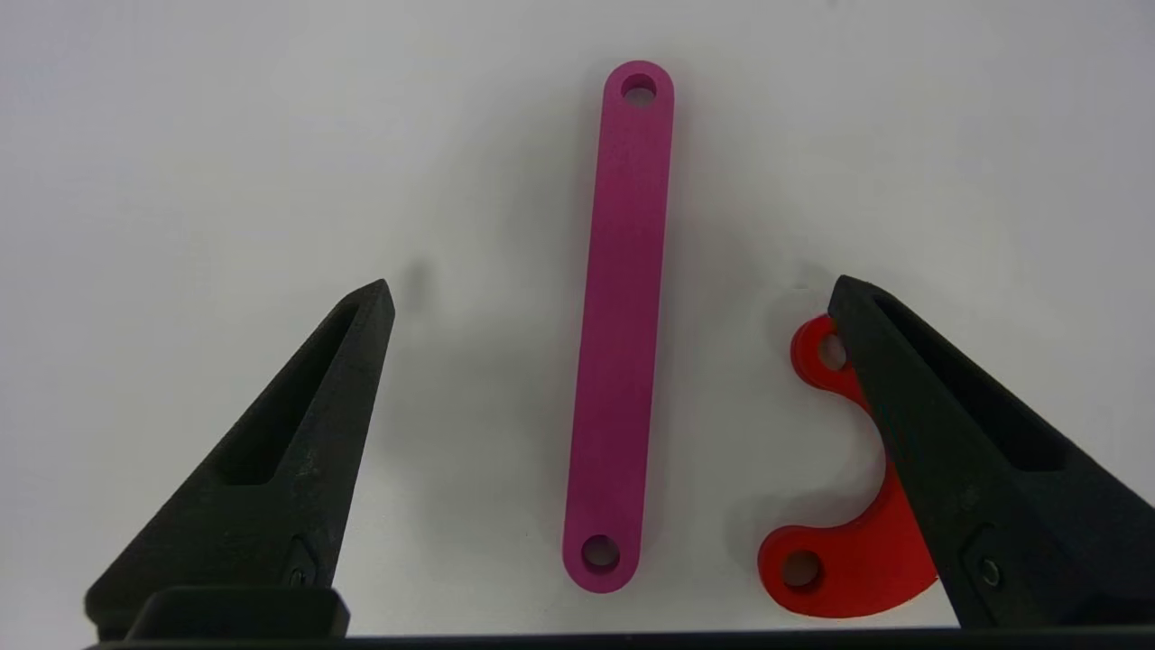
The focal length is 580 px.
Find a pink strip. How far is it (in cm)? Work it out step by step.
Location: (627, 231)
Edges: (598, 591), (642, 61)
Apparent span = √((642 - 598)² + (591 - 61)²) = 532 px
True span ≈ 13.1 cm
Depth = focal length · true span / apparent span = 580 · 13.1 / 532 = 14.3 cm
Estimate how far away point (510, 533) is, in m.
0.142
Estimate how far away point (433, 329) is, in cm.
15.3
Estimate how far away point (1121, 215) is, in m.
0.143
